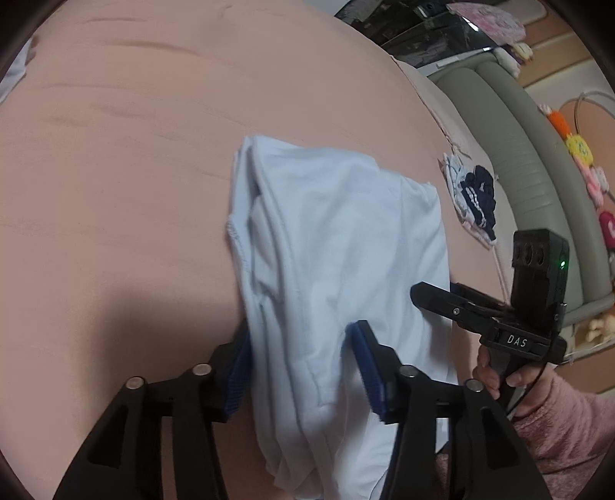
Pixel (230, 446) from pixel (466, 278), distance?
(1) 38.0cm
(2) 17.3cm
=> (1) 38.0cm
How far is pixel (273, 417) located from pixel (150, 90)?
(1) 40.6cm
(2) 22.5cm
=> (2) 22.5cm
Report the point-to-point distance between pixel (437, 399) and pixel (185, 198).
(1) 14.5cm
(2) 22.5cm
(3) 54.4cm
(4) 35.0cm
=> (1) 14.5cm
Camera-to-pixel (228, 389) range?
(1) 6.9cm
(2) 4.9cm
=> (1) 6.9cm
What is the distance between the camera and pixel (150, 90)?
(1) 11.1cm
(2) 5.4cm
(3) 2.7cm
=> (1) 11.1cm
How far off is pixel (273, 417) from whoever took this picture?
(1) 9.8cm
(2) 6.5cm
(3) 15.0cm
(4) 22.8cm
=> (1) 9.8cm
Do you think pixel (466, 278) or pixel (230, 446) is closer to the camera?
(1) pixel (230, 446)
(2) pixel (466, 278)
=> (1) pixel (230, 446)
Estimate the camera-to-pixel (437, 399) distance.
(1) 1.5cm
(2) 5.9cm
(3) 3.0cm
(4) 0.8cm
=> (2) 5.9cm
